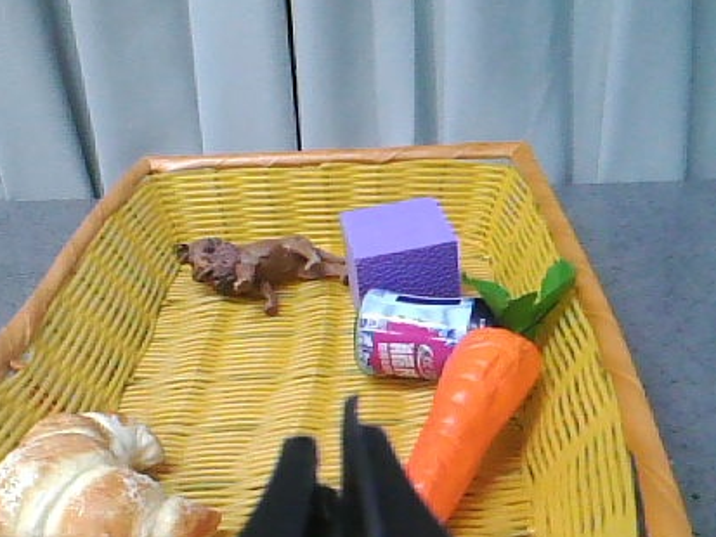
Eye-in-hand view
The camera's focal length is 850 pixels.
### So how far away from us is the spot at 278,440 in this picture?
42.7 centimetres

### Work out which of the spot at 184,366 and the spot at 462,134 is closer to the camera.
The spot at 184,366

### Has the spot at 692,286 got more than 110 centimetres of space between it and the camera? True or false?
False

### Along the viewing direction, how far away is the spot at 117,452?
36.1 centimetres

